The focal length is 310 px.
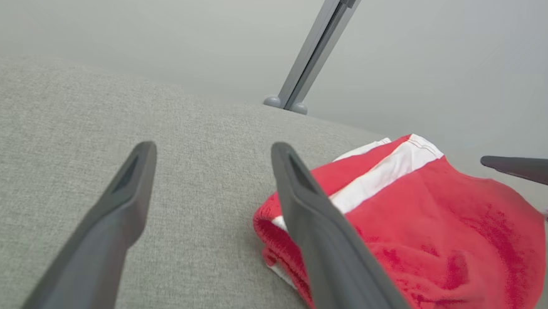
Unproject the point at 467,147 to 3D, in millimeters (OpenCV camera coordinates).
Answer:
(525, -21, 931)

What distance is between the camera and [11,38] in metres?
0.509

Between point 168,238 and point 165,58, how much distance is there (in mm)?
507

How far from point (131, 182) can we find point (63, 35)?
2.059 feet

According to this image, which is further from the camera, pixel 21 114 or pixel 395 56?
pixel 395 56

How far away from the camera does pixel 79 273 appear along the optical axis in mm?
58

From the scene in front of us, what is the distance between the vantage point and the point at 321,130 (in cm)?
40.8

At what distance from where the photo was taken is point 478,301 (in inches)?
7.94

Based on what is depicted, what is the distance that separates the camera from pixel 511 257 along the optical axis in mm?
275

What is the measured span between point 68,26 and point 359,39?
590mm

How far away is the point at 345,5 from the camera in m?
0.621

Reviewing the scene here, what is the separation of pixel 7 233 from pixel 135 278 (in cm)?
7.5

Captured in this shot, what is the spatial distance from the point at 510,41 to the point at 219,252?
83.0 cm

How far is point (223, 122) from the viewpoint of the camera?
32.6 cm

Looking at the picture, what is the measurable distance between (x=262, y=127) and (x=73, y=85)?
20.3 centimetres

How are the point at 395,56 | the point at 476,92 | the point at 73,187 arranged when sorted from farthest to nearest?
the point at 476,92, the point at 395,56, the point at 73,187

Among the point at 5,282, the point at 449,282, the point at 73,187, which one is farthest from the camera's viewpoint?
the point at 449,282

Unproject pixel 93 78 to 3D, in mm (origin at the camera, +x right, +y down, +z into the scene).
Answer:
(-196, -82, 305)

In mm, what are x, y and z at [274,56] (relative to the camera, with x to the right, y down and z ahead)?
(1, -207, 650)

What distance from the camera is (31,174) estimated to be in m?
0.181

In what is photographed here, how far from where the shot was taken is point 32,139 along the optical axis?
7.95 inches

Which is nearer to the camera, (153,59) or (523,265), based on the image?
(523,265)

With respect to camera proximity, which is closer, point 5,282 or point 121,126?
point 5,282
